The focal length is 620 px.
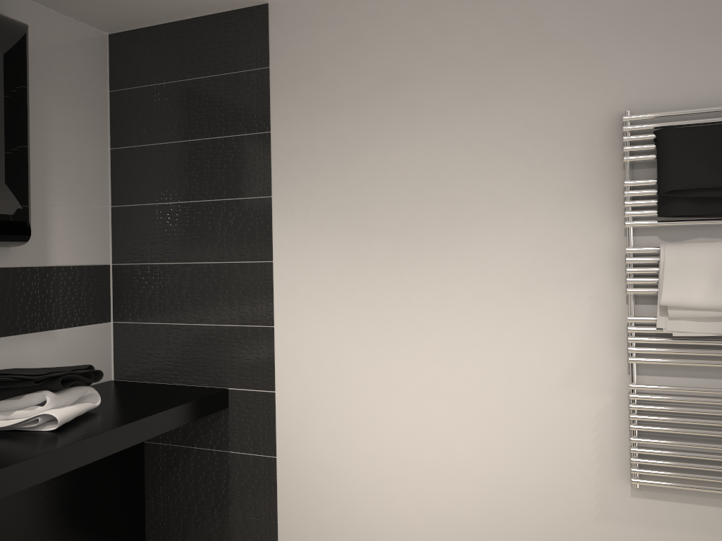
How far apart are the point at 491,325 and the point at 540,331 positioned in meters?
0.18

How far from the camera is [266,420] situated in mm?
2696

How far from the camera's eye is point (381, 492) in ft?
8.21

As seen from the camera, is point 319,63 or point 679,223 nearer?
point 679,223

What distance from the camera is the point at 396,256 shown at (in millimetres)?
2480

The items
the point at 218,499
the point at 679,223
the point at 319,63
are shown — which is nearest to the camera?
the point at 679,223

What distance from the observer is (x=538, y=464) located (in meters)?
2.27

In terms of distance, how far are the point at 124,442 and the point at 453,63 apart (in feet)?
6.02

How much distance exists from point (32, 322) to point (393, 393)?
153 centimetres

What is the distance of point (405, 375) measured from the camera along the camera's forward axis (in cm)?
246

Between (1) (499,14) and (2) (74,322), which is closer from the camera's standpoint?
(1) (499,14)

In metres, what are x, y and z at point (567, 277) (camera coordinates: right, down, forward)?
(0.74, 0.10, 2.24)

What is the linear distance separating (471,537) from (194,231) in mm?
1724

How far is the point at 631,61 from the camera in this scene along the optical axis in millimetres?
2161

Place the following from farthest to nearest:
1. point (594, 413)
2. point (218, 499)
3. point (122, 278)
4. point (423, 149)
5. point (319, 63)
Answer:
point (122, 278) > point (218, 499) > point (319, 63) > point (423, 149) > point (594, 413)

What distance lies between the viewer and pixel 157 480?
115 inches

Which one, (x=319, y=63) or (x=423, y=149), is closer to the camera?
(x=423, y=149)

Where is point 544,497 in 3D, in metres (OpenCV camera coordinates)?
(0.67, 0.90, 2.26)

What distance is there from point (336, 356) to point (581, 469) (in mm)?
1012

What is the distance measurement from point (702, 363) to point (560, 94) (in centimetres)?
103

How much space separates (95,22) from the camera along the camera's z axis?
2.90 m

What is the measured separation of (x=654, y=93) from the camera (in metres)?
2.13

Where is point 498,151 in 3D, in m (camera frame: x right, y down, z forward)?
(0.51, -0.37, 2.33)
